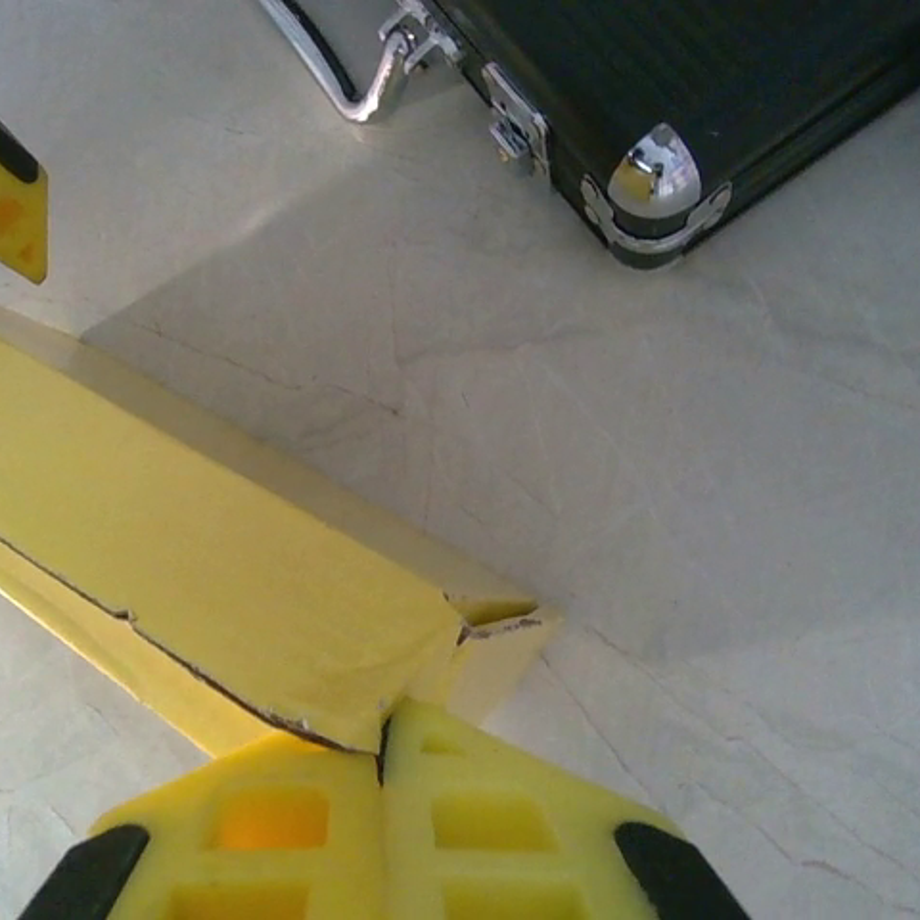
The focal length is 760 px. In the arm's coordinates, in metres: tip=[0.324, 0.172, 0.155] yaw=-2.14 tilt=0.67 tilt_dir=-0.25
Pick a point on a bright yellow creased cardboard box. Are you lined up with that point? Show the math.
Bright yellow creased cardboard box: at (148, 558)
Where the gripper would land if lowered straight down: (491, 653)
Gap right in the image ≈ -0.031 m
Gap up in the image ≈ 0.024 m
Image right, in the arm's axes = (cos(yaw), sin(yaw)) = (cos(-2.14), sin(-2.14)) = (-0.539, -0.842)
Image up, in the arm's axes = (-sin(yaw), cos(yaw)) = (0.842, -0.539)
Move = gap right * image right + gap up * image up = -0.031 * (-0.539, -0.842) + 0.024 * (0.842, -0.539) = (0.037, 0.013) m
Target = tip + move = (0.324, 0.172) + (0.037, 0.013) = (0.361, 0.185) m
Distance to move = sqrt(0.037^2 + 0.013^2) = 0.039 m
Lined up (within 0.02 m)? 0.039 >= 0.02, so no
